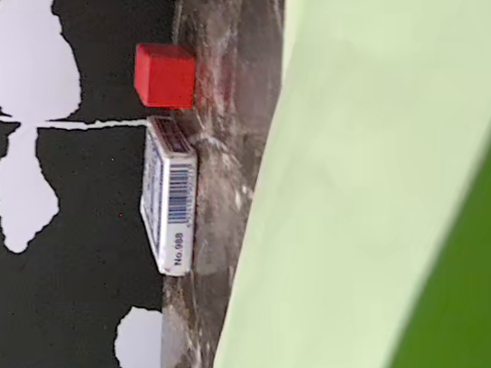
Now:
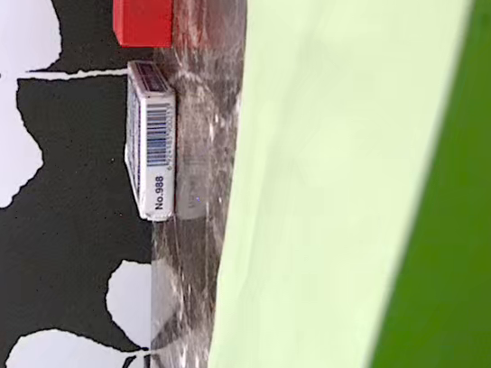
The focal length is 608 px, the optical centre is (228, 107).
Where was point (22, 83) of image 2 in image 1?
[41, 132]
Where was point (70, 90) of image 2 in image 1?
[88, 140]
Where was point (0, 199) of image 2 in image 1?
[15, 245]
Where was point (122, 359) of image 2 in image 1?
out of view
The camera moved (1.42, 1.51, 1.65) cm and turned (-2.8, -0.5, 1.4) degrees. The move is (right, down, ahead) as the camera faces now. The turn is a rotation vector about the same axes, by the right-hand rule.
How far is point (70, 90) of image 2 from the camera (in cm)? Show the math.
Match in image 1: (88, 140)
Lens distortion: small
Corrected for the turn = (88, 140) rotated by (2.8, 0.5, -1.4) degrees = (94, 114)
Shift in x = 94 − 70 = 24 px
Pixels from centre = 94 − 228 = -134 px
Depth = (focal length × move right − pixels from centre × move ahead) ÷ shift = (608 × 1.42 − (-134) × 1.65) ÷ 24 = (863.36 − (-221.1)) ÷ 24 = 1084.46 ÷ 24 = 45.2 cm
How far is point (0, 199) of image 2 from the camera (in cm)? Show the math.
Match in image 1: (15, 245)
Lens distortion: small, but non-square pixels can throw off triangulation
Depth ≈ 45.0 cm
